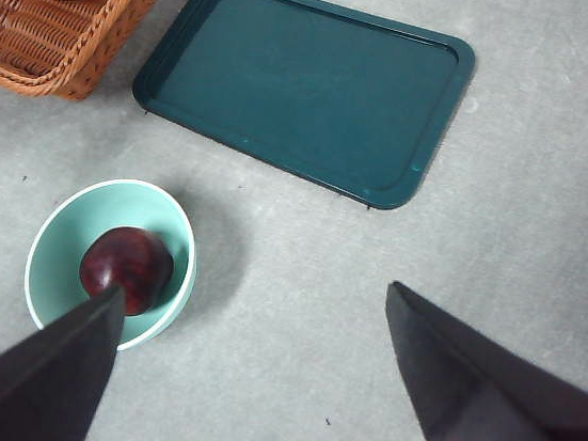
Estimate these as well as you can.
I'm curious how long the dark teal tray is. Answer in centimeters. Roughly is fine.
Answer: 27 centimetres
